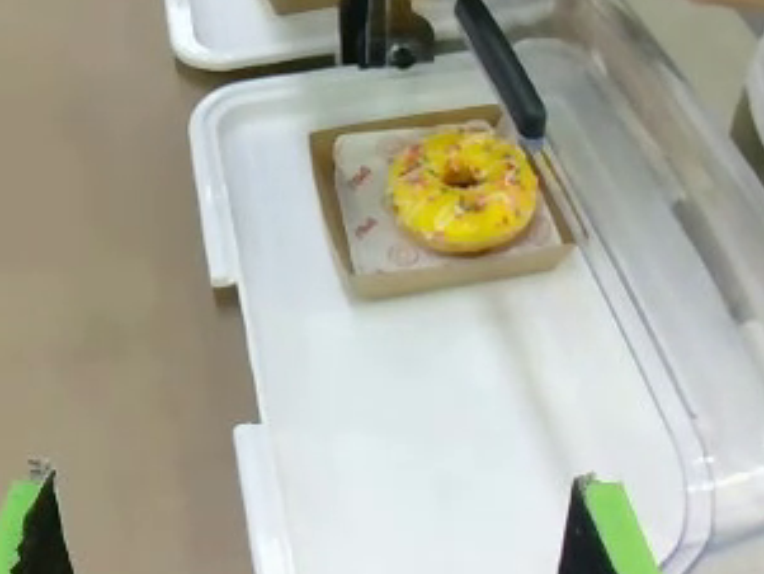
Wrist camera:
What would you say the width of the yellow donut at <460, 186> is?
a: 128 mm
b: 64 mm
c: 91 mm
-> c
